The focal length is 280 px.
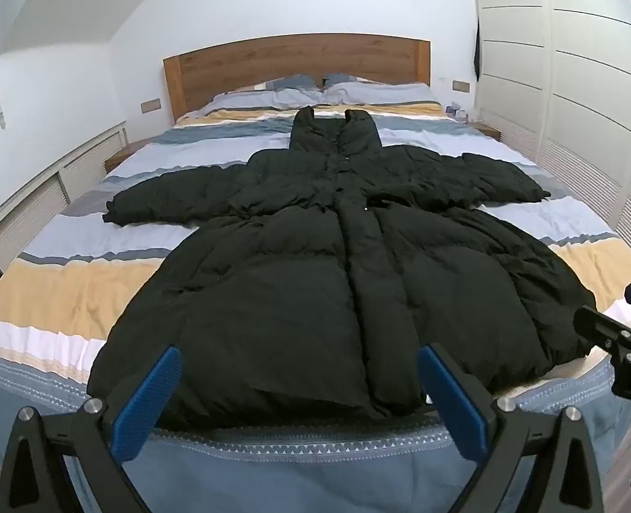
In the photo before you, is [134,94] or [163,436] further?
[134,94]

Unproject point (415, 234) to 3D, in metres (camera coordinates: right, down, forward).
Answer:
(0.125, -0.027, 0.334)

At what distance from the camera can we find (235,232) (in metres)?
0.37

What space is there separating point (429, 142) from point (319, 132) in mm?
421

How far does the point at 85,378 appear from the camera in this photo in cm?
23.4

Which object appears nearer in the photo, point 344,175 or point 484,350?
point 484,350

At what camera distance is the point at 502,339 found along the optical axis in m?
0.21

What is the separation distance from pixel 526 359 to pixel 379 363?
0.16 meters

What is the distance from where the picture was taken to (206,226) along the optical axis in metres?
0.40

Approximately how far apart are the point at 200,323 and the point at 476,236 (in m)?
0.35

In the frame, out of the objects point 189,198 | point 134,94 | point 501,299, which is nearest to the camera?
point 501,299

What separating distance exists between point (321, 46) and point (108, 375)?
1997 mm

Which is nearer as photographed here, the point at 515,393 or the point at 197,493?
the point at 197,493

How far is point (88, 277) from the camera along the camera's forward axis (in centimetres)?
37.9

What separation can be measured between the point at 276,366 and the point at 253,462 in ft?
0.32

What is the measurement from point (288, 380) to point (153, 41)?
2226 mm

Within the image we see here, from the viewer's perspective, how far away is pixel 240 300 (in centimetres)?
24.3

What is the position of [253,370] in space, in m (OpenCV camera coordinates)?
(-0.043, 0.081, 0.186)

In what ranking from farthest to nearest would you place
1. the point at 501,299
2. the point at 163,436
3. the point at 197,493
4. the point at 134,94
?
the point at 134,94
the point at 501,299
the point at 163,436
the point at 197,493

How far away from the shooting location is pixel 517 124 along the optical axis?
1406mm

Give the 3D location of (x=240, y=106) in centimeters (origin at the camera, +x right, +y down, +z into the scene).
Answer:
(-42.1, -86.7, 142.1)

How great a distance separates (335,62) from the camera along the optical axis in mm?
1559

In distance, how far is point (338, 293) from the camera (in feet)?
0.81
